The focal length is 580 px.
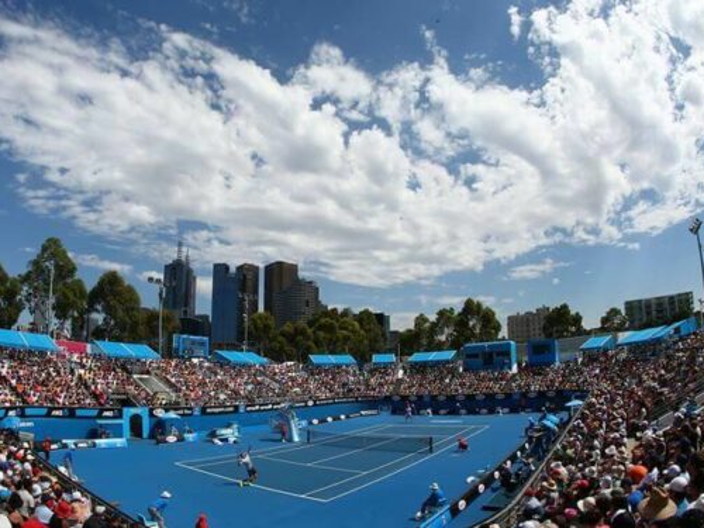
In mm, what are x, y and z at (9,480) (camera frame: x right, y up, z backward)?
(-8356, -5281, -13783)

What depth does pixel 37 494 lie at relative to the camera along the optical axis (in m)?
12.5

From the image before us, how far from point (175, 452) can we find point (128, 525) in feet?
74.4

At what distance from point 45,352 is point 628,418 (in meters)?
42.7

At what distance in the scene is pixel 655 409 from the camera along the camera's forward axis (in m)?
24.1

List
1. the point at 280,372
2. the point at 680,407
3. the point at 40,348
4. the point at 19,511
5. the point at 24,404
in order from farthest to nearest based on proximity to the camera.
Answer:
the point at 280,372
the point at 40,348
the point at 24,404
the point at 680,407
the point at 19,511

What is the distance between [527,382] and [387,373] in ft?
65.2

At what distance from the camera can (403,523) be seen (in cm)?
2005

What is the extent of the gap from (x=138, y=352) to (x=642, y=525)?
54.5 m

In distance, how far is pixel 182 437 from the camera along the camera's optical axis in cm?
4033

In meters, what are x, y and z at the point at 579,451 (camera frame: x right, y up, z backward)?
(7.46, -6.17, -19.58)

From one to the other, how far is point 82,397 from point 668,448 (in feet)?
130

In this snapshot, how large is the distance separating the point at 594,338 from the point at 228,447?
4757 centimetres

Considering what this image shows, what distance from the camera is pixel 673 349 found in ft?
139

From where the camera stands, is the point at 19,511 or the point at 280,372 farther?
the point at 280,372

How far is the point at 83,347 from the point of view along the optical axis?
179 ft

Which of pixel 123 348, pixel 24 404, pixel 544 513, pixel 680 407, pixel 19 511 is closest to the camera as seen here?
pixel 19 511

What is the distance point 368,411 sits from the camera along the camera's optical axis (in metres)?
61.5

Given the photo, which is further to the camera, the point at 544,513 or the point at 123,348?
the point at 123,348

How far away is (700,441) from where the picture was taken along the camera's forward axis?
12740 mm

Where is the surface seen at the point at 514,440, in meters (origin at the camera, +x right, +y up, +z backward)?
(10.55, -11.48, -38.54)

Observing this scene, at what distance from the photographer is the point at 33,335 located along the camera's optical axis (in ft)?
148
